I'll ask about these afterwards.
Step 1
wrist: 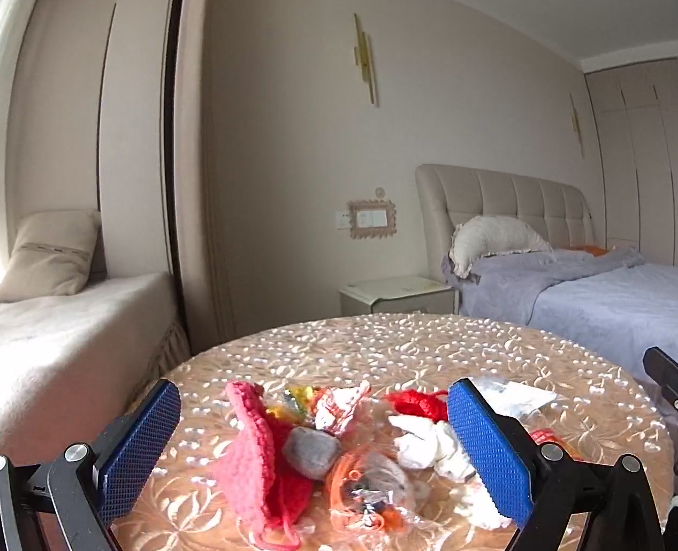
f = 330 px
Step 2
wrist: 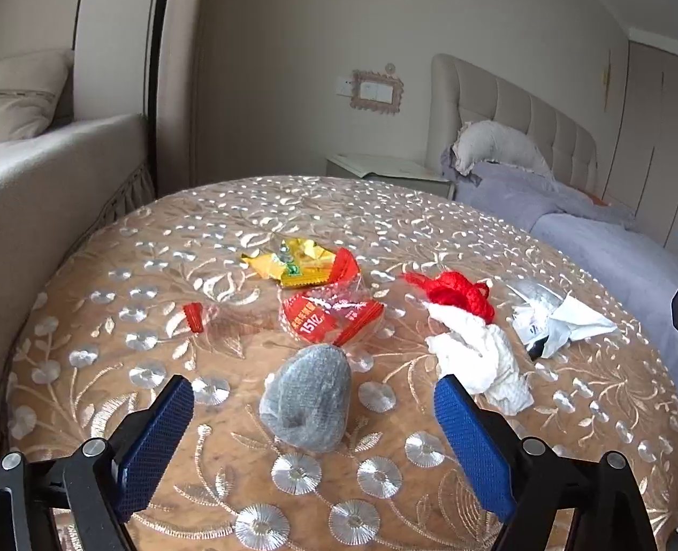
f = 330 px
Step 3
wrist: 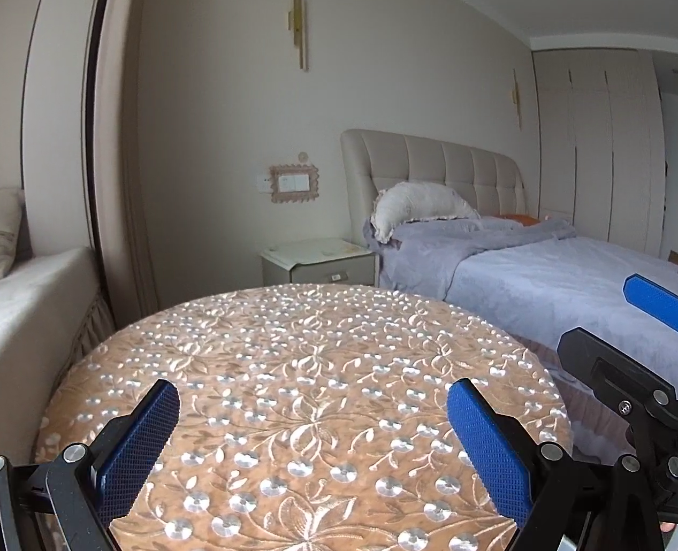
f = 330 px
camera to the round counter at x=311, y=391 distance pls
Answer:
16.1 inches
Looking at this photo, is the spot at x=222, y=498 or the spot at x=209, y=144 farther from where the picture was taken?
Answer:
the spot at x=209, y=144
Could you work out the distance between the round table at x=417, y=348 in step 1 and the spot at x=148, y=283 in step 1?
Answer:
27.8 inches
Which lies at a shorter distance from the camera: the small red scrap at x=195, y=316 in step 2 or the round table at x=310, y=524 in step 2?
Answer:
the round table
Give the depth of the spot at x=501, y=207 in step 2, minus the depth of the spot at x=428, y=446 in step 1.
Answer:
35.4 inches
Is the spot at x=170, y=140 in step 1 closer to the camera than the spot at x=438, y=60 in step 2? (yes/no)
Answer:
yes
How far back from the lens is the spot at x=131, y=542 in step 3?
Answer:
6.6 inches
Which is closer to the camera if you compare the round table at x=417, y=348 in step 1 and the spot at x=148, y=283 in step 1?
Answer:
the round table at x=417, y=348 in step 1
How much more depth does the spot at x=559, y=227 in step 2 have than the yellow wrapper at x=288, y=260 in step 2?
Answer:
27.6 inches
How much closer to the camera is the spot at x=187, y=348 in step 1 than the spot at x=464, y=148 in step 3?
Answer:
48.7 inches
